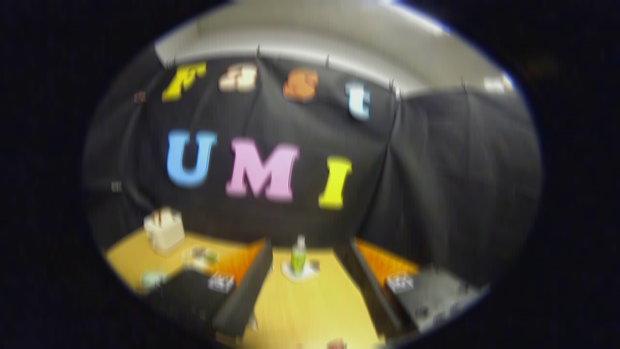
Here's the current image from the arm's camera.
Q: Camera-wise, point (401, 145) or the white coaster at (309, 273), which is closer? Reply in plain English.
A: Closer: the white coaster at (309, 273)
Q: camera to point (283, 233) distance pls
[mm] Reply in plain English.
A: That's 871 millimeters.
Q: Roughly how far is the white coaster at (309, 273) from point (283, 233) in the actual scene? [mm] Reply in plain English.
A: roughly 352 millimeters
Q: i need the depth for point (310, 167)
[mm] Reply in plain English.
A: I'd estimate 874 millimeters.
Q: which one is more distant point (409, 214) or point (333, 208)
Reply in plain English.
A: My answer is point (333, 208).
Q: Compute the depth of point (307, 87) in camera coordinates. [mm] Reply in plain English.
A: That's 809 millimeters.
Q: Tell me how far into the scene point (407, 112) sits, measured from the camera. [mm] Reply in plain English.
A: 828 millimeters.
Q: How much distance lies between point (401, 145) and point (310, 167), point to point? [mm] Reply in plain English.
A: Just about 594 millimeters.
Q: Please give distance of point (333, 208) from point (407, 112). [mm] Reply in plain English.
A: I'd say 883 millimeters.
